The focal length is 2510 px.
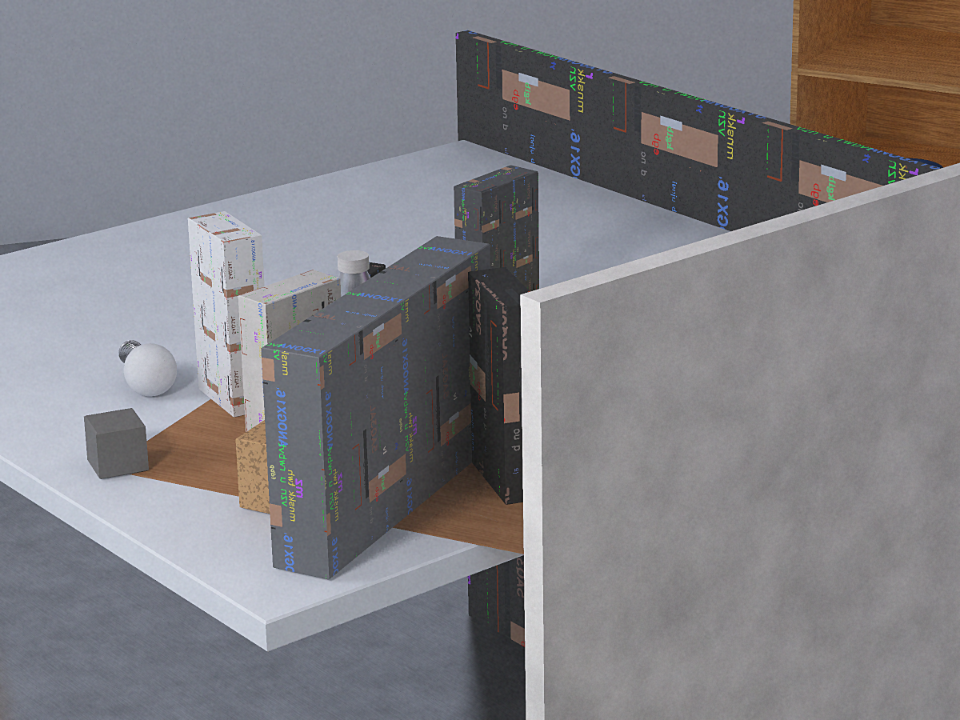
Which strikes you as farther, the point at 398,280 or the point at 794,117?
the point at 794,117

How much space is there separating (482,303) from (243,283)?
283 millimetres

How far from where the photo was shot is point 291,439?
81.62 inches

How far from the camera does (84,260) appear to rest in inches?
113.25

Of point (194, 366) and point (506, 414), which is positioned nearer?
point (506, 414)

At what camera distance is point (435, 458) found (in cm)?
225.3

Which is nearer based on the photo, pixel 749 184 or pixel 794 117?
pixel 749 184

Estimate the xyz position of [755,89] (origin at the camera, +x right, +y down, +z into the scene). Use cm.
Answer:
(59.7, -58.6, 544.2)

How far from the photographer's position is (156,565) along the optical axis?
2.167 meters

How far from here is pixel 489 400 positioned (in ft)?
7.358

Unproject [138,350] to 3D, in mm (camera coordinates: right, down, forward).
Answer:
(-336, -10, 2474)

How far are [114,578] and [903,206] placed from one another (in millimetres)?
2086

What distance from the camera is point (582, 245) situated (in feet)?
9.494

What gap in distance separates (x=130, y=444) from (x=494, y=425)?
34.0 cm

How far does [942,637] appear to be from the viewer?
6.614ft

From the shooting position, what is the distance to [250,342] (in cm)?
228.3

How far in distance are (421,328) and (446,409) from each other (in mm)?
102
